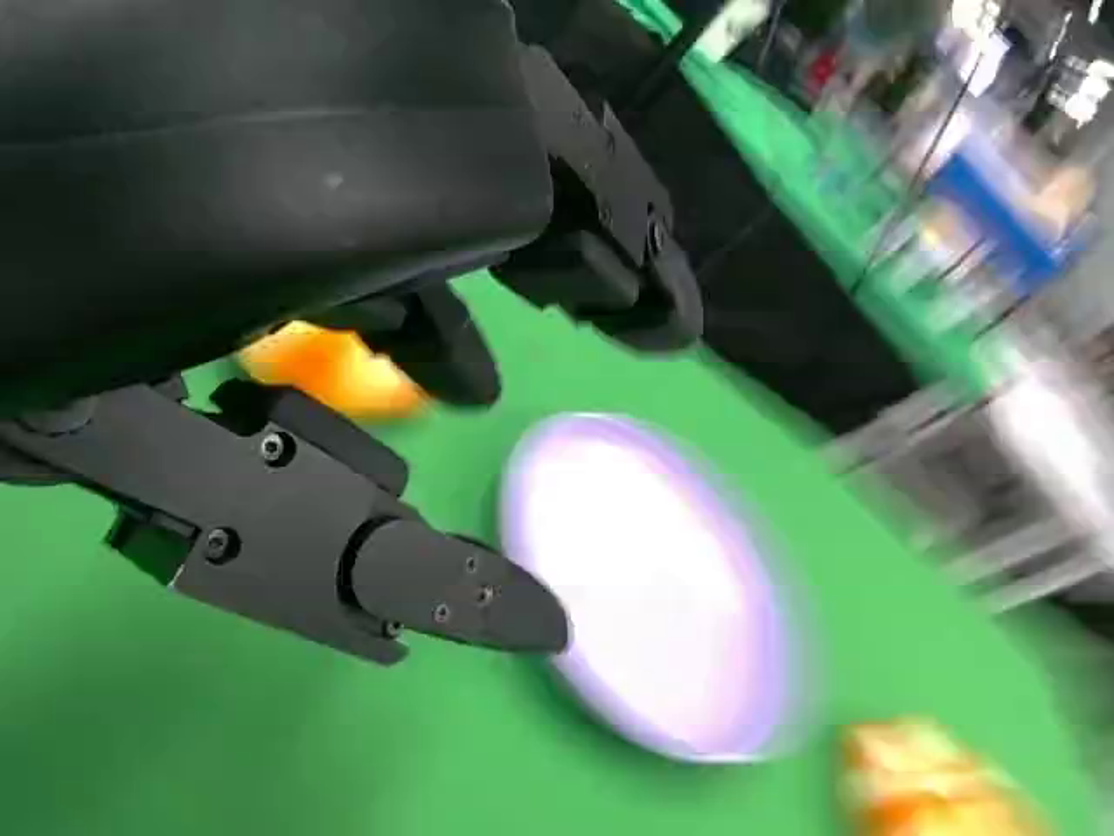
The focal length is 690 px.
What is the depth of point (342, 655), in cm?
24.7
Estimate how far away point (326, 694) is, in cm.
23.6
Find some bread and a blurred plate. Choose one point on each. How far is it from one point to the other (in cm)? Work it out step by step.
Bread: pixel (322, 370), depth ≈ 29.2 cm
Blurred plate: pixel (653, 594), depth ≈ 36.5 cm
Difference in the image plane ≈ 18.8 cm
Depth difference = 36.5 − 29.2 = 7.3 cm
Distance = √(difference in the image plane² + depth difference²) = √(18.8² + 7.3²) = 20.2 cm
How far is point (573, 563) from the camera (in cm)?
34.2
